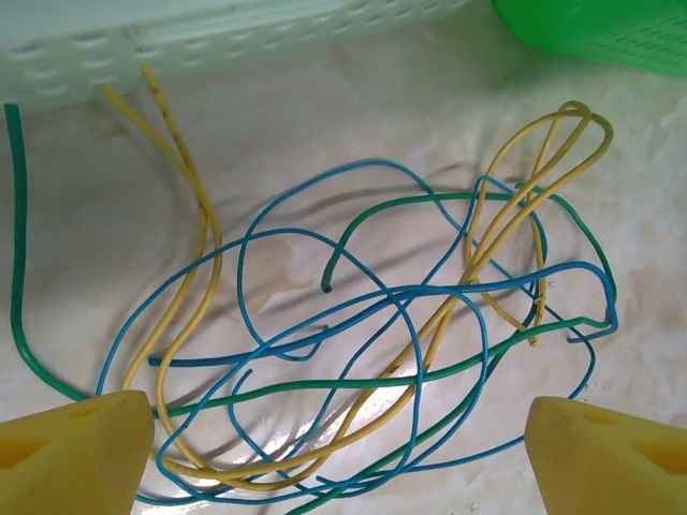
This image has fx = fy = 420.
If you stood in front of the camera looking at it, would the green basket located at (x=640, y=34) be on your right?
Options: no | yes
no
Compared with the left side of the image, does the right side show less or more of the green basket located at (x=640, y=34)?
Options: less | more
more
To slide the white basket located at (x=84, y=45) to the horizontal centre of the photo, which way should it move, left or right?
Options: right | left
right
